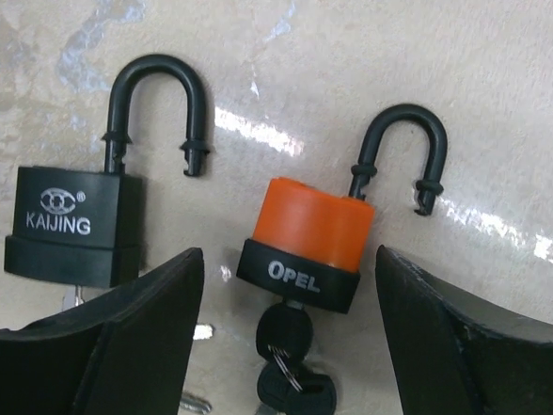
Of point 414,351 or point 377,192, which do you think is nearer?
point 414,351

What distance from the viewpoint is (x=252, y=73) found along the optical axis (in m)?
0.160

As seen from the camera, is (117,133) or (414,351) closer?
(414,351)

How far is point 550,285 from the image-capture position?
0.448ft

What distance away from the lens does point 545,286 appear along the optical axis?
137mm

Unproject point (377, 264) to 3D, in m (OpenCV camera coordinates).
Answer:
(0.040, 0.022, 0.143)

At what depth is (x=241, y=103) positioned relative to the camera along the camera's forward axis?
0.162 metres

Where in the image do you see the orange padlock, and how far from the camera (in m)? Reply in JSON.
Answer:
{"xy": [310, 238], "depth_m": 0.135}

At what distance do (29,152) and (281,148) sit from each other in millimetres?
129

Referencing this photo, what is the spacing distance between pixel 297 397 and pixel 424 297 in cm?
8.6

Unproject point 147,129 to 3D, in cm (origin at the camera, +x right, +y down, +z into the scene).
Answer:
(-5.9, -3.6, 17.2)

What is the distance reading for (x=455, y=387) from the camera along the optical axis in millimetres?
74

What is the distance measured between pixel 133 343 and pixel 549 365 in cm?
7.9

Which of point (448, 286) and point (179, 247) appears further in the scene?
point (179, 247)

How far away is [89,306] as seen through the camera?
0.288 ft

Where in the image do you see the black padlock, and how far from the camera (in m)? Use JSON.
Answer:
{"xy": [73, 228], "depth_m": 0.154}

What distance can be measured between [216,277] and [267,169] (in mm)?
54

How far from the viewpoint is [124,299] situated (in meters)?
0.091

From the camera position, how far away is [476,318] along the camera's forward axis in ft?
0.242
